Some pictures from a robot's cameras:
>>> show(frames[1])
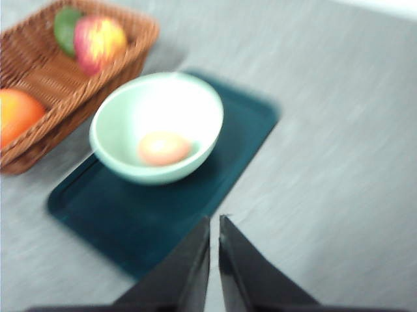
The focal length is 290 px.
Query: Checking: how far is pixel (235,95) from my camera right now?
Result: From the viewpoint of this photo, pixel (235,95) is 40.9 centimetres away.
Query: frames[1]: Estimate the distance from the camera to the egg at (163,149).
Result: The depth of the egg at (163,149) is 31.0 centimetres.
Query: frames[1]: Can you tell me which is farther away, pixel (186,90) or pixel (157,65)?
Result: In terms of distance to the camera, between pixel (186,90) and pixel (157,65) the larger belongs to pixel (157,65).
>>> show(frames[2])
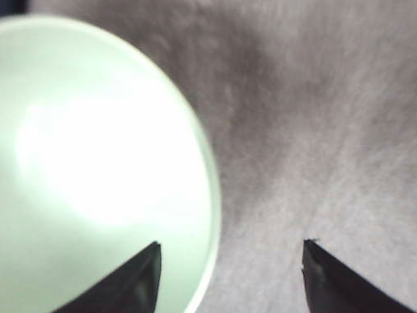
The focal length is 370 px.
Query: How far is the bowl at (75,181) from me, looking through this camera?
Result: Looking through the camera, the bowl at (75,181) is about 20.0 centimetres away.
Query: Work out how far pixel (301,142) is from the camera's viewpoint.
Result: The distance between the lens and pixel (301,142) is 16.8 centimetres.
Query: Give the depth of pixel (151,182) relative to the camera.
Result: Pixel (151,182) is at a depth of 18.9 centimetres.
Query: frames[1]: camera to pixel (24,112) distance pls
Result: In camera coordinates, pixel (24,112) has a depth of 32.6 centimetres.
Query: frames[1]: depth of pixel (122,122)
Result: Pixel (122,122) appears at a camera distance of 34.0 centimetres.
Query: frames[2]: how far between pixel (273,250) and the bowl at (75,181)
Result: From pixel (273,250) to the bowl at (75,181) it is 10.8 centimetres.
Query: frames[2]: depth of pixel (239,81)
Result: The distance between the lens and pixel (239,81) is 17.3 centimetres.
